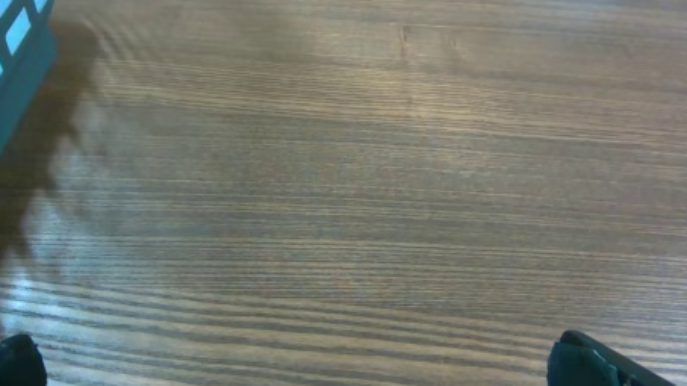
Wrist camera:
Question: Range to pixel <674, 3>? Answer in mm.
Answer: 429 mm

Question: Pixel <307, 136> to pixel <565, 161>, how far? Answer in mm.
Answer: 157 mm

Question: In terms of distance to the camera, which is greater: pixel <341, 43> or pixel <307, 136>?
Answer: pixel <341, 43>

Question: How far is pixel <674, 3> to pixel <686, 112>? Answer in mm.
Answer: 137 mm

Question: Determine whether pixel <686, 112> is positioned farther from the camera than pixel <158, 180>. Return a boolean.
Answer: true

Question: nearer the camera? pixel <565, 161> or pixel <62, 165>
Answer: pixel <62, 165>

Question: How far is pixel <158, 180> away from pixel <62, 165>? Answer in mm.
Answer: 54 mm

